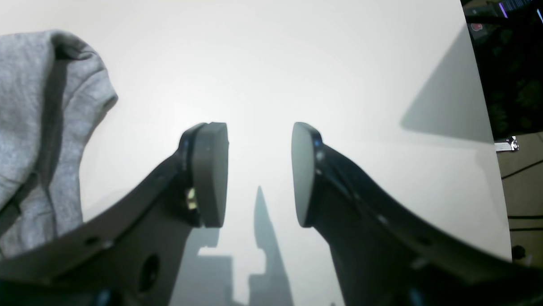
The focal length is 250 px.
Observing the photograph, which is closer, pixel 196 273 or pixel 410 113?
pixel 196 273

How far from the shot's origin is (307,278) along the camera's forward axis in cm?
20.9

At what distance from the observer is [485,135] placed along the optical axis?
0.308 meters

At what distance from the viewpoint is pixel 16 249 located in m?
0.151

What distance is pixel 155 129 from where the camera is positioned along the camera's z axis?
18.9 cm

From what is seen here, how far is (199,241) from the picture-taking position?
187 mm

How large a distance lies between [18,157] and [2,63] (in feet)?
0.214

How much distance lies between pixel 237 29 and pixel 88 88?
0.130 metres

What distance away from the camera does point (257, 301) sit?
0.632 ft

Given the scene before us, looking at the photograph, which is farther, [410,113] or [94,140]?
[410,113]

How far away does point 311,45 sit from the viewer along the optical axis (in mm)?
248

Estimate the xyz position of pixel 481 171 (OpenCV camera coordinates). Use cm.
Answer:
(25.8, 2.3, 29.6)

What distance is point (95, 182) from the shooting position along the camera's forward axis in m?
0.171

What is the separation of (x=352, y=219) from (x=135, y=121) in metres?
0.176

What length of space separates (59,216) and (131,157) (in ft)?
0.190

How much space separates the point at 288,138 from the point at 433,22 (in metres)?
0.260

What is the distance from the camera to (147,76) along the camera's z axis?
7.60 inches

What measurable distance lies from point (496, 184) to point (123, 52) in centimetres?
42.8

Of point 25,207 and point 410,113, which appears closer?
point 25,207

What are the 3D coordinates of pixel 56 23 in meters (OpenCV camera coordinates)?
(-0.157, -0.094, 0.178)

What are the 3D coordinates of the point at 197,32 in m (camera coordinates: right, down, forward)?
(-0.063, -0.103, 0.212)
